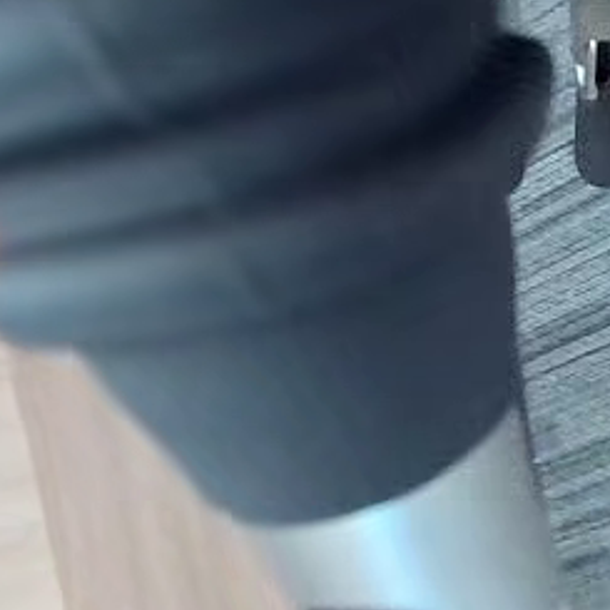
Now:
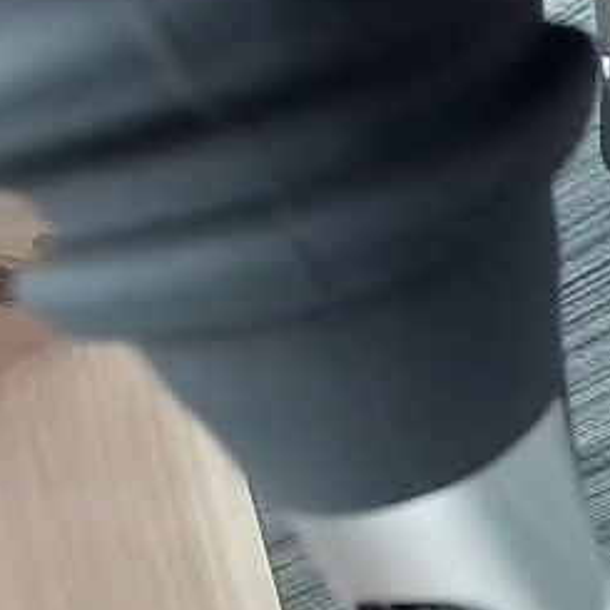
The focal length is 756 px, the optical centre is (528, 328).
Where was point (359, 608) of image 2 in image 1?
on the gripper
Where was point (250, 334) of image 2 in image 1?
on the gripper
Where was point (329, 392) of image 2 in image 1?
on the gripper
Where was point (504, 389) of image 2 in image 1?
on the gripper
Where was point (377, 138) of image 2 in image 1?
on the gripper
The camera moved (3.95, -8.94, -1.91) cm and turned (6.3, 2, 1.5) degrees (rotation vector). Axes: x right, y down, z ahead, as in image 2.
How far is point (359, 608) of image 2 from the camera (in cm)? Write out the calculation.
Match in image 1: it moves with the camera, so can't triangulate
Depth ≈ 8.8 cm
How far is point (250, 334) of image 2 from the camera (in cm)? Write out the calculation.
Match in image 1: it moves with the camera, so can't triangulate
Depth ≈ 6.5 cm
